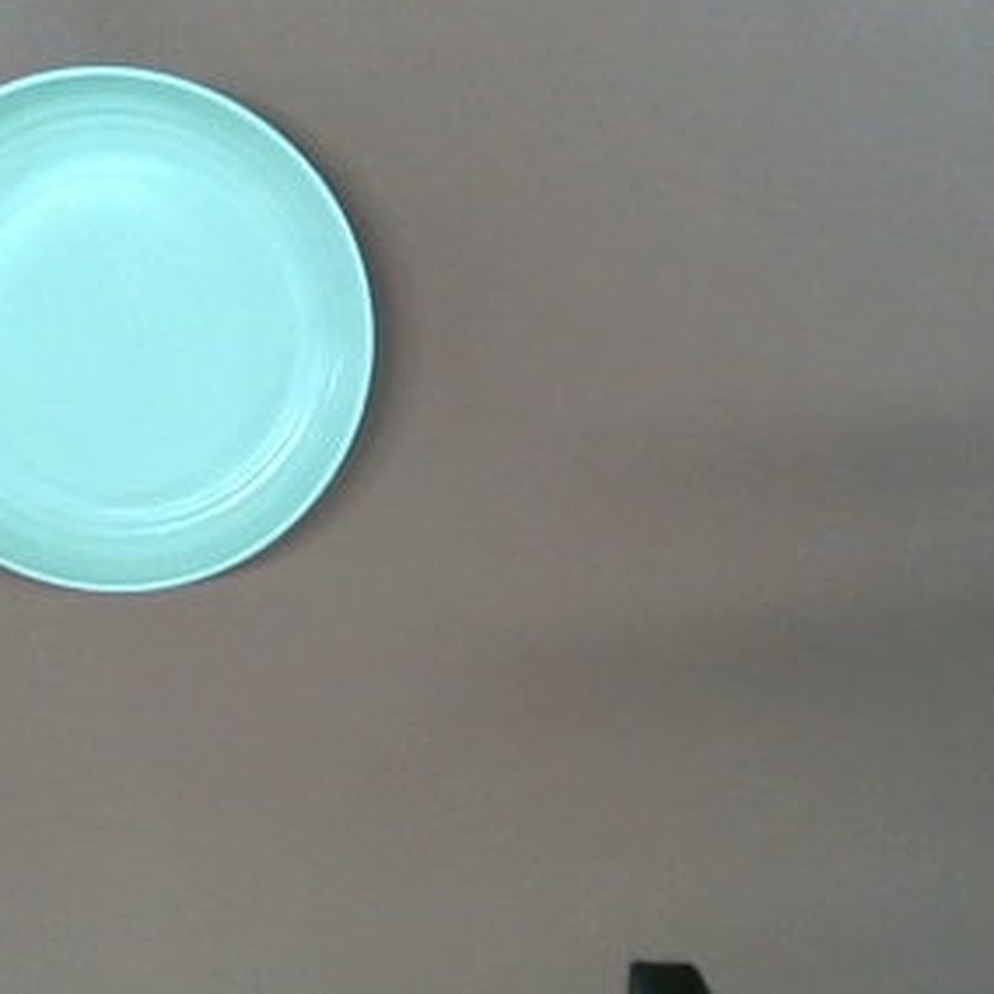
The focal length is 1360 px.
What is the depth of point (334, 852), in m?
0.588
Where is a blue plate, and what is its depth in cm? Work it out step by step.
Pixel: (106, 285)
Opposite edges: (110, 68), (110, 589)
Apparent size = 589 - 68 = 521 px
Actual size ≈ 19.9 cm
Distance from the camera = focal length × actual size / apparent size = 1360 × 19.9 / 521 = 51.9 cm
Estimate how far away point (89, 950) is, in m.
0.601
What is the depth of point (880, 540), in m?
0.554
